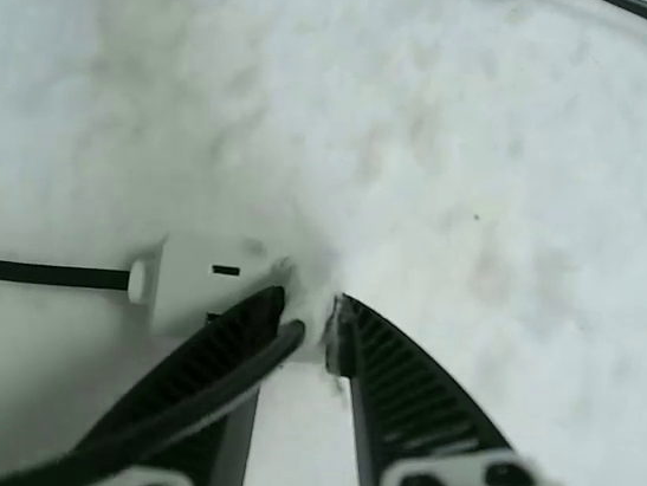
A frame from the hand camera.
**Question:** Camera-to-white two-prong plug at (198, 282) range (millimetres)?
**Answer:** about 142 millimeters

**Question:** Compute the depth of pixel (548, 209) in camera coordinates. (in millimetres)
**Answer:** about 158 millimeters

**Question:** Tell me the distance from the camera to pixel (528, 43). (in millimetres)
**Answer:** about 168 millimeters

